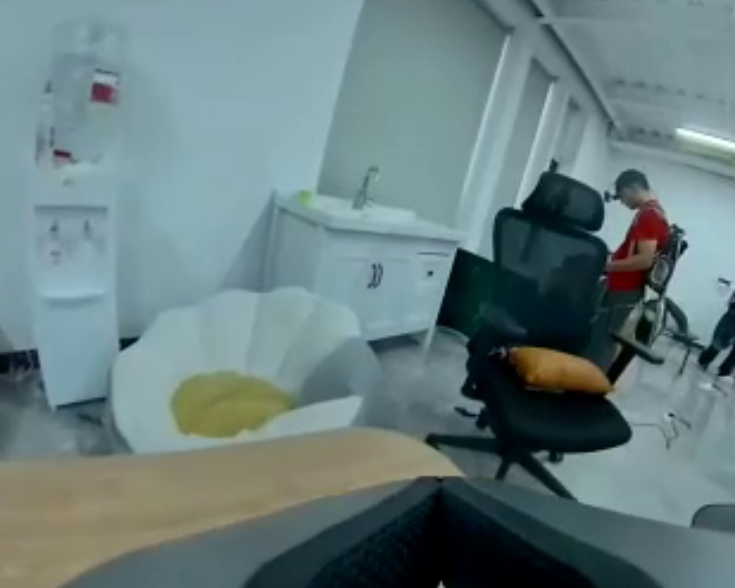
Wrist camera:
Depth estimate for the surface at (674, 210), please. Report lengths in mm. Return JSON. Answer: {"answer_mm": 3765}
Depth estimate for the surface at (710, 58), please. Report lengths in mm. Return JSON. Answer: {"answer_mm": 1886}
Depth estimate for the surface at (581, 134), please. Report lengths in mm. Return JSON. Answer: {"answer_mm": 3755}
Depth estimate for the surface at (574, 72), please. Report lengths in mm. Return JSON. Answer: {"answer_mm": 3113}
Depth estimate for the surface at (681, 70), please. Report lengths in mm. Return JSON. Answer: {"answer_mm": 2304}
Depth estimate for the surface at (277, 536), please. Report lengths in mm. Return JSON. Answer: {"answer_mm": 73}
